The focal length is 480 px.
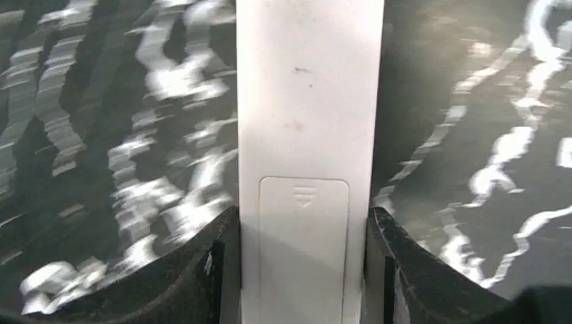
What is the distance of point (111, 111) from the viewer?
0.190 meters

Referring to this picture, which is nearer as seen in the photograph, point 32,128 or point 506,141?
point 506,141

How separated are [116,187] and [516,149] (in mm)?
154

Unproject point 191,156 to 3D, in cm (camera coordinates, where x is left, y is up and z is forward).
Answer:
(3.5, 0.2, 18.9)

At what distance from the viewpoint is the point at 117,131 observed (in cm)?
19.2

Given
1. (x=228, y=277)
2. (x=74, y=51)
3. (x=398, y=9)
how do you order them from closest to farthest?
(x=228, y=277), (x=398, y=9), (x=74, y=51)

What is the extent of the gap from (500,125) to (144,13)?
13.2 cm

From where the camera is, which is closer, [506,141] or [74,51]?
[506,141]

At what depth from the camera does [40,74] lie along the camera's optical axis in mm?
191

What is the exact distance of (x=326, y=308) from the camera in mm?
140

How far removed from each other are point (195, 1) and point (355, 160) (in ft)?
0.286

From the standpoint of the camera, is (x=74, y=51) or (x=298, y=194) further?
(x=74, y=51)

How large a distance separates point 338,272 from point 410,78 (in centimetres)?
7.2

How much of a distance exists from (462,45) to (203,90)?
9.3 centimetres

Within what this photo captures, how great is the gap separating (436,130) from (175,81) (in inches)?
3.81

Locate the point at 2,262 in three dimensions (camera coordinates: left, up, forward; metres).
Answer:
(0.123, -0.044, 0.220)

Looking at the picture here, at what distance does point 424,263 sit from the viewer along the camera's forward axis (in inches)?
3.70

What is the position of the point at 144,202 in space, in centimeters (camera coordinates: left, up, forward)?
(5.6, -1.6, 19.8)

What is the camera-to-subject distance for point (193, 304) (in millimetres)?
84

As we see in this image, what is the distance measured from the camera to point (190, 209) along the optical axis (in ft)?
0.642

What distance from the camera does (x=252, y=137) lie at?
13.0cm

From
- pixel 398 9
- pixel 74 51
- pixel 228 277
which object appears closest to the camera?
pixel 228 277

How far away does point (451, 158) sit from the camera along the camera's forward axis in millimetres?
170
